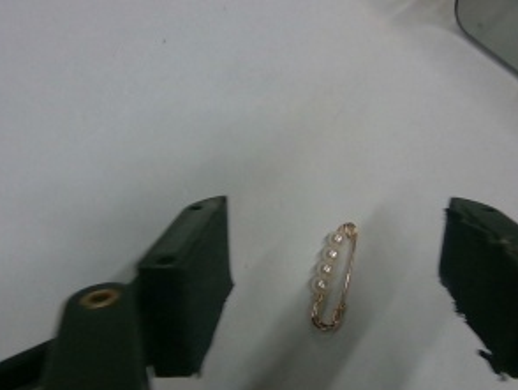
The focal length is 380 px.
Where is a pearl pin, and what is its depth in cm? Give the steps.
Pixel: (333, 274)
Opposite edges: (322, 331), (339, 226)
Span in pixels = sqrt((339 - 322)^2 + (331 - 226)^2) = 106 px
Actual span: about 3.6 cm
Depth = focal length * actual span / span in pixels = 380 * 3.6 / 106 = 12.9 cm
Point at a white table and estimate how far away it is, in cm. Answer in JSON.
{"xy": [60, 106], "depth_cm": 13.8}
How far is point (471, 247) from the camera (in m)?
0.086
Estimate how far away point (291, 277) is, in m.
0.127
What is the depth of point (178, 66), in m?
0.153
